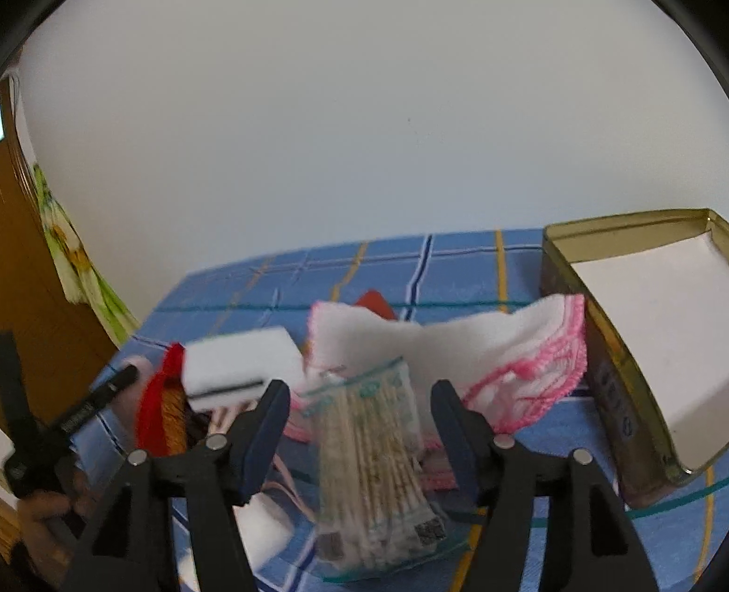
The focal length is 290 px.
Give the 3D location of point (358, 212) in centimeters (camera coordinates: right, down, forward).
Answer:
(-0.8, -11.9, 39.4)

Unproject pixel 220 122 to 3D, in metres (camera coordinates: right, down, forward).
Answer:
(-0.222, -0.274, 0.341)

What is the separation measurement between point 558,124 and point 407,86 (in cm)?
19.3

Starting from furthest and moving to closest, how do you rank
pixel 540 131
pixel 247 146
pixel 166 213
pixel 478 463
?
1. pixel 166 213
2. pixel 247 146
3. pixel 540 131
4. pixel 478 463

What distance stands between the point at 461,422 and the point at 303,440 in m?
0.144

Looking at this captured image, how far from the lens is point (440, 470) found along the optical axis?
139 mm

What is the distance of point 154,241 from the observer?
555 mm

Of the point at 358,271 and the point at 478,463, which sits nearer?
the point at 478,463

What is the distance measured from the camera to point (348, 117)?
30.7 cm

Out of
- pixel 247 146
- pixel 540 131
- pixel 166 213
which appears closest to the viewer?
pixel 540 131

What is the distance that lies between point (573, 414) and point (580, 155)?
1.031 feet

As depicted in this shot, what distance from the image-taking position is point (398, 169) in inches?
13.26

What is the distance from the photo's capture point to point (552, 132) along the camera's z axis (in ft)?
0.824

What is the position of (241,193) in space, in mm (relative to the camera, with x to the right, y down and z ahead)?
(-204, -174, 424)

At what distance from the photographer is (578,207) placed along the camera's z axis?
0.292 metres

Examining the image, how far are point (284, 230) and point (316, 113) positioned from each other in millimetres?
202

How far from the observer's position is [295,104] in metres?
0.307

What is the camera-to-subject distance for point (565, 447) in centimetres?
13.2

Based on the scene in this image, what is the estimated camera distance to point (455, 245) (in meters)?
0.342

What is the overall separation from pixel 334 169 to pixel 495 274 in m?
0.248

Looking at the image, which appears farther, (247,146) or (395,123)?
(247,146)

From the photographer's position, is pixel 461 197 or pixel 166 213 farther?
pixel 166 213

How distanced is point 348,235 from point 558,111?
0.353m
